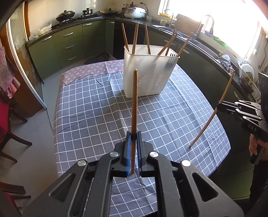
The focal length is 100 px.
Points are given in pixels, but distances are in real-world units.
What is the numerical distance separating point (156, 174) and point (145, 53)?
280 millimetres

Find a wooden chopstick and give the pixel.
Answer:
[135,99]

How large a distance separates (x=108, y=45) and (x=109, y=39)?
0.14 m

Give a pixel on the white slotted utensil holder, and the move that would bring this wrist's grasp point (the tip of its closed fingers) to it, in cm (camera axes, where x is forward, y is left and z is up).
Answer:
(148, 75), offset (13.2, -4.2, 12.6)

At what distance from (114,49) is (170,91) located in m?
1.51

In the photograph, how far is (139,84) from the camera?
28.4 centimetres

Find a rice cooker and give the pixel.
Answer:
(135,12)

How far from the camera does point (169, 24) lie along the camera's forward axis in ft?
3.12

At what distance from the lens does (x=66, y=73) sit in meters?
0.37

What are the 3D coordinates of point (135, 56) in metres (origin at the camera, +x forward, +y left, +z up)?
(0.201, -0.004, 0.114)

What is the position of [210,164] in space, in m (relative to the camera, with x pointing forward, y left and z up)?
(0.230, -0.253, -0.183)

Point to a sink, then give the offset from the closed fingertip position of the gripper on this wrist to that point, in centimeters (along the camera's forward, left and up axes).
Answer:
(197, 38), offset (75.0, -82.4, 93.8)

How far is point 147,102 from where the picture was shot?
333 mm

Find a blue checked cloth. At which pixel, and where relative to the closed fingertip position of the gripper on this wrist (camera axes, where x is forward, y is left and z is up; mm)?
(93,108), offset (165, 117, 37)

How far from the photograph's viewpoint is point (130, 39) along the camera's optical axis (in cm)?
109.7

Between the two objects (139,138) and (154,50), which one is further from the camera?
(154,50)

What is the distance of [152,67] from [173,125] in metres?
0.18

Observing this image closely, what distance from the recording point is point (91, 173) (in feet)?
0.20

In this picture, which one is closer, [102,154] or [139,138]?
[139,138]

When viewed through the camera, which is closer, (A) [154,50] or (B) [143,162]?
(B) [143,162]

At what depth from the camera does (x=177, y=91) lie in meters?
0.38

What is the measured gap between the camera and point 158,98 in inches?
13.72
